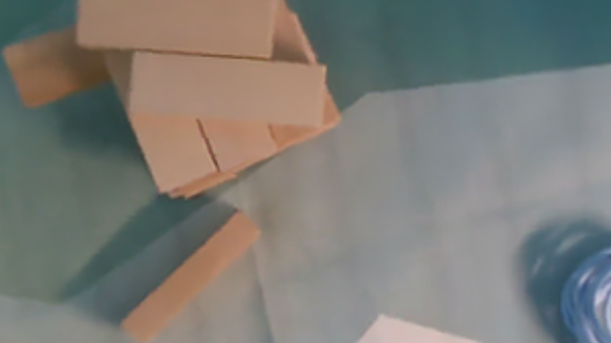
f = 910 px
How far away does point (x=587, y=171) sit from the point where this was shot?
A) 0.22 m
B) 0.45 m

B

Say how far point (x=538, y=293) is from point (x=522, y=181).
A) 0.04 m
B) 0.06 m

B

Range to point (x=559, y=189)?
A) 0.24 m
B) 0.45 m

B

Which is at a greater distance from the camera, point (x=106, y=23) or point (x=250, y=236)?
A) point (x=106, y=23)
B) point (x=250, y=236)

B

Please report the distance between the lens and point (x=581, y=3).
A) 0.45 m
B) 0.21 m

A

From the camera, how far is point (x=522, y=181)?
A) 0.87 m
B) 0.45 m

B

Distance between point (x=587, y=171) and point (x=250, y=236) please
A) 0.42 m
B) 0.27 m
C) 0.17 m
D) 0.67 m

C

